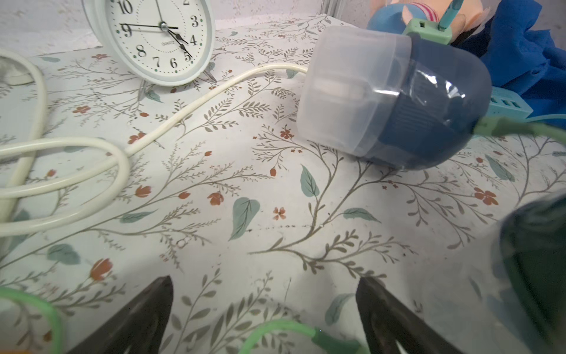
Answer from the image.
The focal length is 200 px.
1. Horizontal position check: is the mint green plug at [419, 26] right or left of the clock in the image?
Right
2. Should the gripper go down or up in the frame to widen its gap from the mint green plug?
Down
